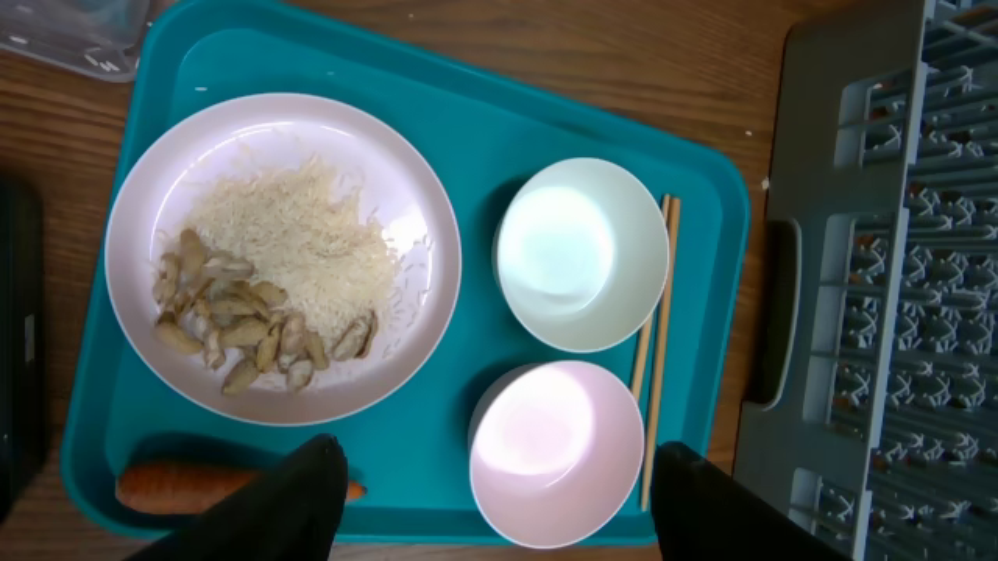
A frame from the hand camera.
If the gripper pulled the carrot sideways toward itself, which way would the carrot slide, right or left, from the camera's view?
Right.
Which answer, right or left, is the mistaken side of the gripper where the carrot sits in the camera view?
Right.
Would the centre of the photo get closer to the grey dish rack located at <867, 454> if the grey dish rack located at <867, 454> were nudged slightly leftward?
Yes.
